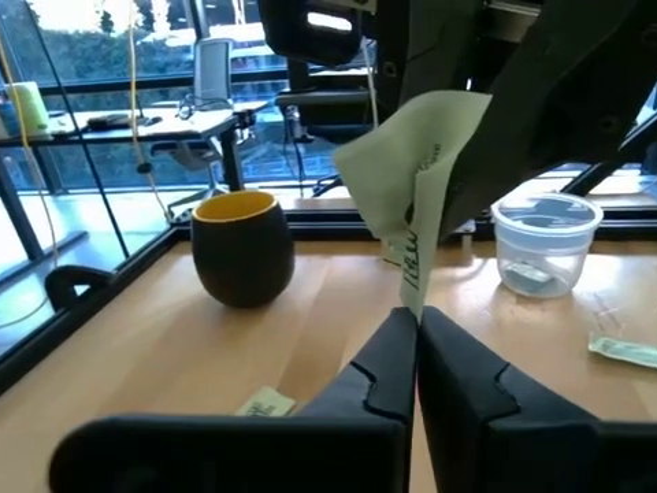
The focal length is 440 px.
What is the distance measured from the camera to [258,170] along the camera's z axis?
10.457 ft

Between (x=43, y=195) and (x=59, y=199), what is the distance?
1.231 feet

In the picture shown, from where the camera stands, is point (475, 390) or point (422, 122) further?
point (422, 122)

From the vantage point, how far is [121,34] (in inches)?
123.54

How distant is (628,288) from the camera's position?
44.2 centimetres

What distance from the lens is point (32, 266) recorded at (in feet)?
8.85

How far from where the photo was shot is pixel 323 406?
0.06 m

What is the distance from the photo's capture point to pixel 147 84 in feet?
10.60

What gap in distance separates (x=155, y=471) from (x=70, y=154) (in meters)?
3.98

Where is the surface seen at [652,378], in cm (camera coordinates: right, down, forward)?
(25.7, 10.5, 32.9)

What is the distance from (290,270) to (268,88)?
288.4 cm

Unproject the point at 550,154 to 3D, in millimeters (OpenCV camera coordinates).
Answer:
(59, -25, 114)

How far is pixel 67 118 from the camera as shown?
7.376ft

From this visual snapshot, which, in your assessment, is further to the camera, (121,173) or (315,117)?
(121,173)

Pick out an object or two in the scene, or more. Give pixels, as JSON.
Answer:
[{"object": "packet", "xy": [408, 291]}]

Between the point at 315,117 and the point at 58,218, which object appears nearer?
the point at 315,117

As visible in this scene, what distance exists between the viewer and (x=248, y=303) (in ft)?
1.54

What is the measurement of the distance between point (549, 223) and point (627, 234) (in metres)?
0.16
